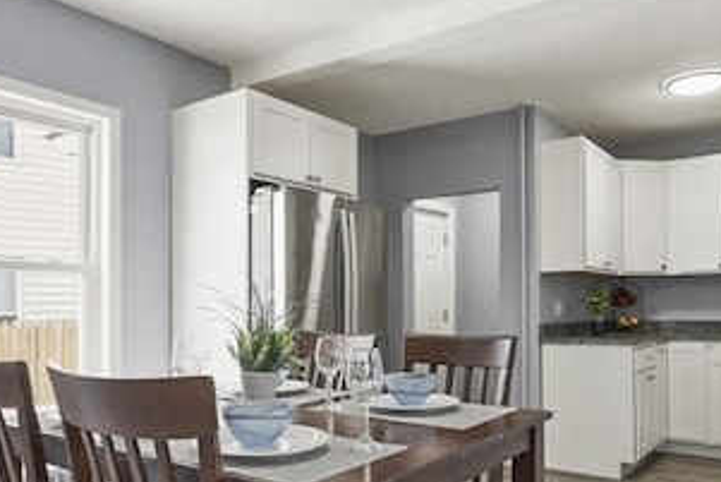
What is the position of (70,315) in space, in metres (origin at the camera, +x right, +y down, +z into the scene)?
(-1.42, 0.38, 3.30)

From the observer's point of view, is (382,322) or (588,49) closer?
(588,49)

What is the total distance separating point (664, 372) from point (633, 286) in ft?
3.19

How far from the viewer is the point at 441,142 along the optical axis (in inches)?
203

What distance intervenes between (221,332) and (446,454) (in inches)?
93.0

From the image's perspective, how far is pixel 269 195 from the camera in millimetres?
3570

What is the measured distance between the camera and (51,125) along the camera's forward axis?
10.8ft

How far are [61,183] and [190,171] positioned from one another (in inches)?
25.8

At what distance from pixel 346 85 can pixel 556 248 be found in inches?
71.2

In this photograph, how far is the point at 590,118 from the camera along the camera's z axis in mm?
5011

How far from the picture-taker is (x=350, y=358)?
5.20ft

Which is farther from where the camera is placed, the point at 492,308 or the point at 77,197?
the point at 492,308

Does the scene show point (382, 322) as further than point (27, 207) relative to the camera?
Yes

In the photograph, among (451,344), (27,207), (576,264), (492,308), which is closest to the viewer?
(451,344)

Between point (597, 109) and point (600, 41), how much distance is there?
1247mm

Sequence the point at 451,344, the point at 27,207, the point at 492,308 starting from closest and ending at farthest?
the point at 451,344 < the point at 27,207 < the point at 492,308

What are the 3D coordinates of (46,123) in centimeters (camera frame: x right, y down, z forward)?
(-148, -54, 326)

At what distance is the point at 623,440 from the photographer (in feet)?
13.9

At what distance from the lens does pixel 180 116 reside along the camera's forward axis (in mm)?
3767

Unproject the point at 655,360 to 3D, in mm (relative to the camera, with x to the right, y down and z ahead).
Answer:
(2107, 870, 4699)

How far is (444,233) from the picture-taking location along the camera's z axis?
6.41 metres

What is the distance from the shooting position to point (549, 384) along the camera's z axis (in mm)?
4597

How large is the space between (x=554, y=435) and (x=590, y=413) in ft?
0.99
